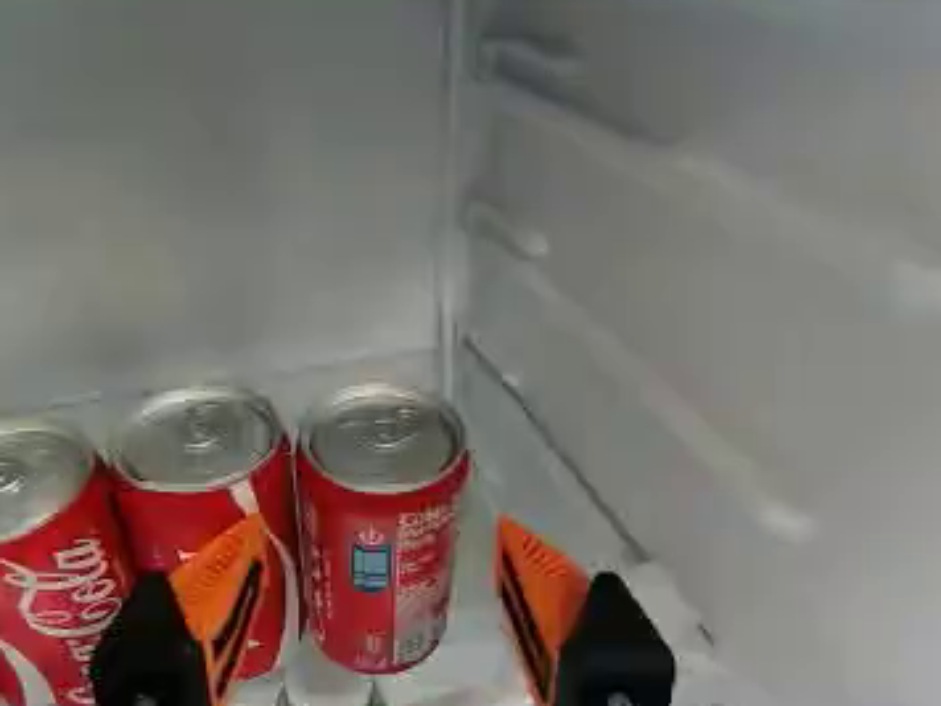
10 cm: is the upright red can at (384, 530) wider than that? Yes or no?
No

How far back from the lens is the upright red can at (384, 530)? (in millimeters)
193 mm

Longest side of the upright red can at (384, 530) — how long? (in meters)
0.111 m

